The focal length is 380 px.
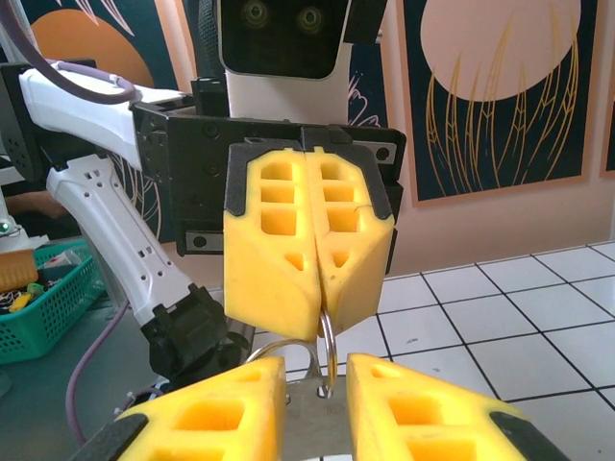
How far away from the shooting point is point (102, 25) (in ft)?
2.015

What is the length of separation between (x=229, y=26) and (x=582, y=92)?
754 millimetres

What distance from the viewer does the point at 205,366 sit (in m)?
0.446

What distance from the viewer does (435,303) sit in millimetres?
602

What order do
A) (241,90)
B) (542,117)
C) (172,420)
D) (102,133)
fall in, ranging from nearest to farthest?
1. (172,420)
2. (241,90)
3. (102,133)
4. (542,117)

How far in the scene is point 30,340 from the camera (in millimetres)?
611

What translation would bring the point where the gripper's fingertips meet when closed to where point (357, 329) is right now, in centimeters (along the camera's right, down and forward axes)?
(7.4, 10.9, 47.9)

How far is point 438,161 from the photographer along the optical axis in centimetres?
70.0

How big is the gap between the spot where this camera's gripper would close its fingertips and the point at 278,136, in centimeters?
9.3

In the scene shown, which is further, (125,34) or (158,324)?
(125,34)

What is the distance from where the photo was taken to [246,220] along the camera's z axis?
105 mm

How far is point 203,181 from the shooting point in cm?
15.4

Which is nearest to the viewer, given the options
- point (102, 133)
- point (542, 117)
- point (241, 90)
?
point (241, 90)

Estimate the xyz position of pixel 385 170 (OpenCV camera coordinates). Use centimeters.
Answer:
(3.6, -2.9, 17.3)

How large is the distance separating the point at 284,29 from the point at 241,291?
90 mm

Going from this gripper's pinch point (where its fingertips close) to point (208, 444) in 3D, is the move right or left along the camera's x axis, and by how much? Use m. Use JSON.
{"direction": "left", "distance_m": 0.017}

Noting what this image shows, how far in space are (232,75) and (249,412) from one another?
0.126 m

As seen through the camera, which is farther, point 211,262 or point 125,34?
point 211,262

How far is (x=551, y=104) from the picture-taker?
66.3 cm

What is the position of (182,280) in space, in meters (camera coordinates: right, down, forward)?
(-0.146, 0.054, 0.442)

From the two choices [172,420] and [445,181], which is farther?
[445,181]

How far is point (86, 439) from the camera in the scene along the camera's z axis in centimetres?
46.1

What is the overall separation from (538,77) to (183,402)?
2.550 ft

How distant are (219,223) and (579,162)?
77.5 cm

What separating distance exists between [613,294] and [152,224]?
780 millimetres

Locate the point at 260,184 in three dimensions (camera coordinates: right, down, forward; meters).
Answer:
(-0.014, -0.015, 0.116)

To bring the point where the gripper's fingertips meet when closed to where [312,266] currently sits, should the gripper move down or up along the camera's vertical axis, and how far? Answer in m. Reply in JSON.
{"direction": "up", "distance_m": 0.026}
